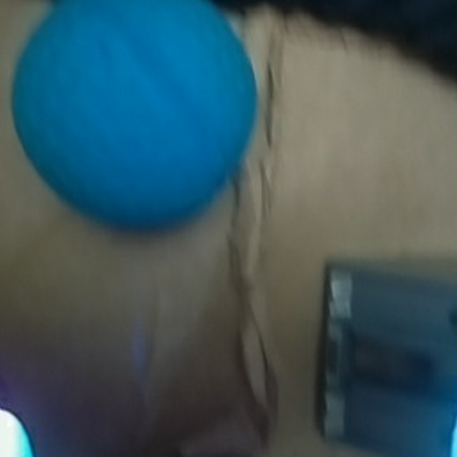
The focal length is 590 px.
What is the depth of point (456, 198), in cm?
17.2
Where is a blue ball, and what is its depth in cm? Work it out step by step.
Pixel: (135, 99)
Endpoints: (34, 30), (235, 167)
Span in the image = √((235 − 34)² + (167 − 30)²) = 243 px
Actual span ≈ 5.0 cm
Distance = focal length × actual span ÷ span in the image = 590 × 5.0 ÷ 243 = 12.1 cm
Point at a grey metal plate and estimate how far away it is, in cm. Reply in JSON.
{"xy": [439, 353], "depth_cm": 14.9}
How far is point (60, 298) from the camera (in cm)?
15.7
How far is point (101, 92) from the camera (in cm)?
11.4
